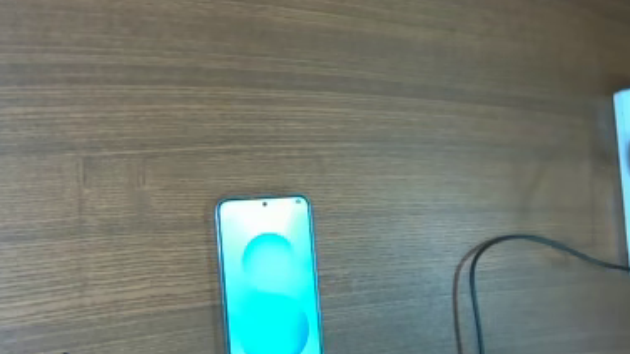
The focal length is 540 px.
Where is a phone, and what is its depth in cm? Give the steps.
Pixel: (264, 232)
Opposite edges: (224, 305), (317, 297)
Span in the image = √((317 − 224)² + (305 − 297)²) = 93 px
Physical span ≈ 6.8 cm
Distance = focal length × physical span / span in the image = 540 × 6.8 / 93 = 39.5 cm
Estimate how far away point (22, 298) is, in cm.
32.1
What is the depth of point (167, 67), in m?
0.375
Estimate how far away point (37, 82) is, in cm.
33.7
